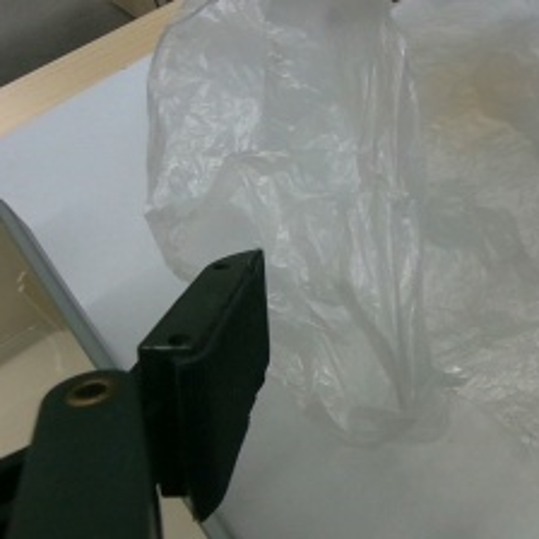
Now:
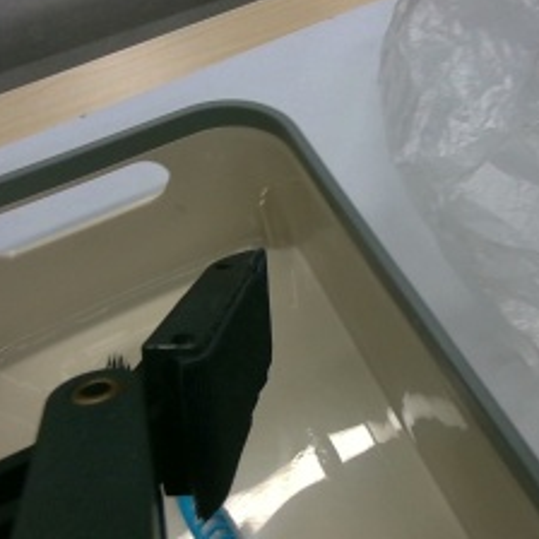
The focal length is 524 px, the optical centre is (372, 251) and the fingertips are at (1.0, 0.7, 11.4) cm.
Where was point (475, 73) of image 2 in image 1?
[223, 103]
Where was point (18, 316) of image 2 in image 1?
out of view
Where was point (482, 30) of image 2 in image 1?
[224, 58]
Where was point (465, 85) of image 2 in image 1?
[215, 118]
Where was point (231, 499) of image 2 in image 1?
out of view
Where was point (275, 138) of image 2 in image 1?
out of view
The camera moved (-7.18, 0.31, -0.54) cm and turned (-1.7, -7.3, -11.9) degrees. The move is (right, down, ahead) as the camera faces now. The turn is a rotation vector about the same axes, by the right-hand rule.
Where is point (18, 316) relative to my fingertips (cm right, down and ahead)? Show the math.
In image 1: out of view, so can't triangulate
Depth by eye ~ 24.3 cm
Right of the camera ~ -16.6 cm
Down from the camera ~ 3.1 cm
From the fingertips = (right, down, depth) - fingertips = (-16.6, 3.1, 24.3) - (1.0, 0.7, 11.4) = (-17.6, 2.4, 12.9) cm
Would closing now pinch that exact spot? no
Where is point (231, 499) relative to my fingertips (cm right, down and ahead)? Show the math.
In image 1: out of view, so can't triangulate
Depth by eye ~ 21.3 cm
Right of the camera = (x - centre x) * depth / focal length = (231 - 372) * 21.3 / 524 = -5.7 cm
Down from the camera = (y - centre y) * depth / focal length = (499 - 251) * 21.3 / 524 = 10.1 cm
From the fingertips = (right, down, depth) - fingertips = (-5.7, 10.1, 21.3) - (1.0, 0.7, 11.4) = (-6.7, 9.4, 9.9) cm
Would closing now pinch that exact spot? no
